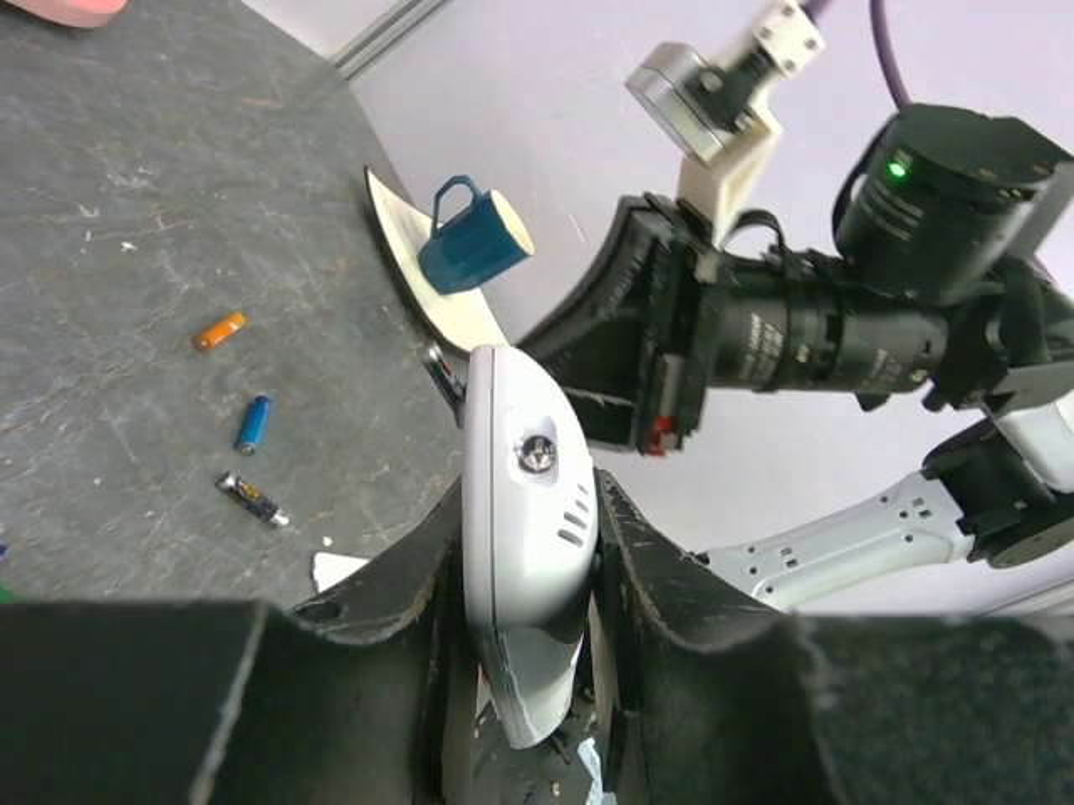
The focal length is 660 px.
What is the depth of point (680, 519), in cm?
84.7
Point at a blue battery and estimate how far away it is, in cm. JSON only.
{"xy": [252, 431], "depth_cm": 37.1}
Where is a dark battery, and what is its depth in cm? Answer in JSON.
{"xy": [240, 490], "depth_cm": 34.3}
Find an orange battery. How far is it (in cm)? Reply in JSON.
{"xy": [225, 327], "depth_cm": 39.4}
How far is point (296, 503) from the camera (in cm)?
38.8
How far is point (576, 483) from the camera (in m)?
0.09
